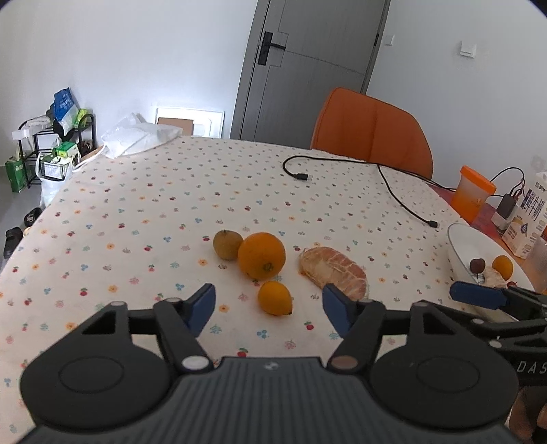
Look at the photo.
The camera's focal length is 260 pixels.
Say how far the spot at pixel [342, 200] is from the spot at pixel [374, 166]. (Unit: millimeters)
263
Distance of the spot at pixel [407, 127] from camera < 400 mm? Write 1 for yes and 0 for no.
0
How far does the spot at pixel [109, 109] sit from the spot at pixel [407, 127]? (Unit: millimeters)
1753
